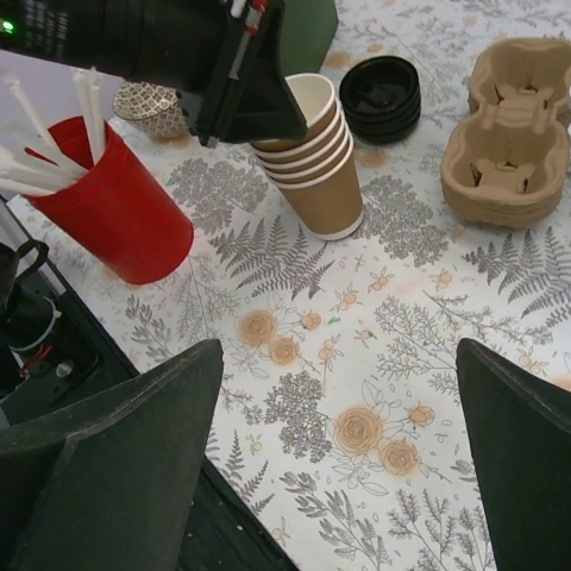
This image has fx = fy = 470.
the cup at pixel (115, 211) lateral offset from jaws	Left by 8.4 in.
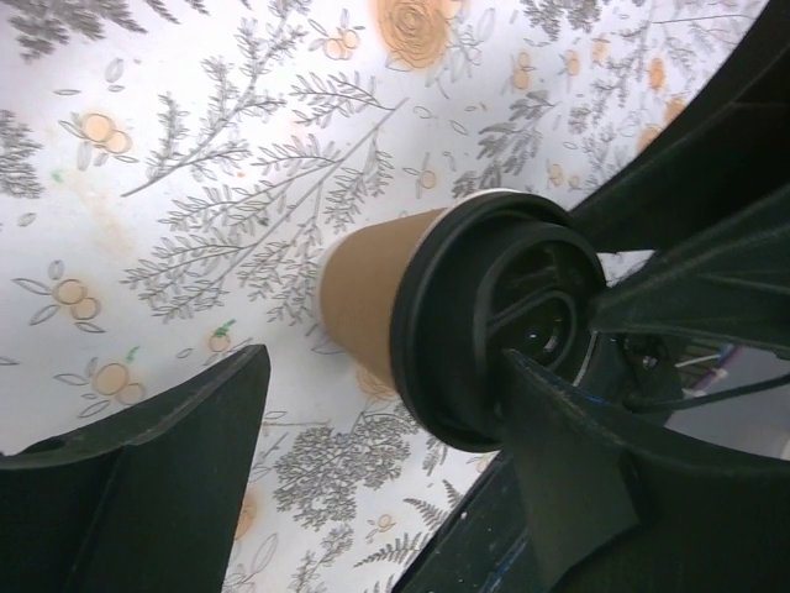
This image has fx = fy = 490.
the cup lateral offset from jaws	Right by 0.5 in.
